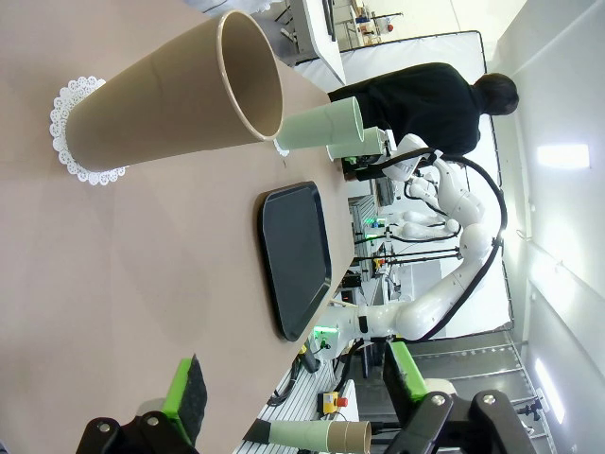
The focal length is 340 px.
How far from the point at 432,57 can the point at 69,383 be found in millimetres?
3879

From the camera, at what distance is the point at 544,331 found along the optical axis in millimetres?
2856

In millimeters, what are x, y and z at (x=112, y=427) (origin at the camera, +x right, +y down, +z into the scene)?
(-53, 56, 78)

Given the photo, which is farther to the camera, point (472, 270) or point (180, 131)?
point (472, 270)

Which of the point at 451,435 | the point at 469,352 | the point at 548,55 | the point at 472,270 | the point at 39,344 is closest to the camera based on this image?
the point at 451,435

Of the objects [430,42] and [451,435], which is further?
[430,42]

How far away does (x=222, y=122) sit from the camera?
18.0cm

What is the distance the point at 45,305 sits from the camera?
19.3 cm

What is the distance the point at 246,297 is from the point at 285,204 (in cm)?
22.9

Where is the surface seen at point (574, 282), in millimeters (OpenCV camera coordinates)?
(2440, 432, 2299)

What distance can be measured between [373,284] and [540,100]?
8.253 ft

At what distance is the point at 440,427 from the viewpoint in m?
0.079

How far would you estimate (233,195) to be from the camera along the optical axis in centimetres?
47.3

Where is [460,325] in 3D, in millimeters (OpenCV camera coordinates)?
(1816, 1027, 3426)

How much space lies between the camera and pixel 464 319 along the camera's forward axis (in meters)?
3.407

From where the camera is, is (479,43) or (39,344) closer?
(39,344)

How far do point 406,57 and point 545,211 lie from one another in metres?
2.177

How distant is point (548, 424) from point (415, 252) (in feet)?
7.102

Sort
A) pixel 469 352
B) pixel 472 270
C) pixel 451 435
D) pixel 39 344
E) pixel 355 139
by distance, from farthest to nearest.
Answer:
pixel 469 352, pixel 472 270, pixel 355 139, pixel 39 344, pixel 451 435

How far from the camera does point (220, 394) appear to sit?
1.249 feet

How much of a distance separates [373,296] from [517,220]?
2.208 meters

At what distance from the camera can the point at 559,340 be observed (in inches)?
98.41

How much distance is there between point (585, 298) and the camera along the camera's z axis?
2084 millimetres
